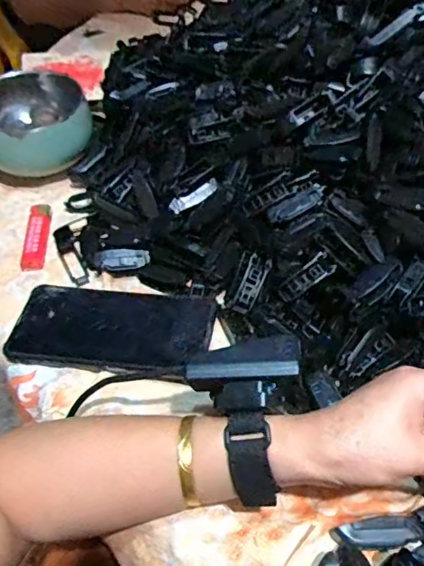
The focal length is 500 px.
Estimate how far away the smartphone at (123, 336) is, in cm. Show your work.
Opposite edges: (15, 323), (211, 340)
True size across the view ≈ 16.0 cm
Apparent size = √((211 − 15)² + (340 − 323)²) = 197 px
Depth = focal length × true size / apparent size = 500 × 16.0 / 197 = 40.6 cm
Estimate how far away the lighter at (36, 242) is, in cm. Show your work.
Opposite edges: (41, 204), (30, 271)
True size across the view ≈ 6.4 cm
Apparent size = √((41 − 30)² + (271 − 204)²) = 68 px
Depth = focal length × true size / apparent size = 500 × 6.4 / 68 = 47.1 cm
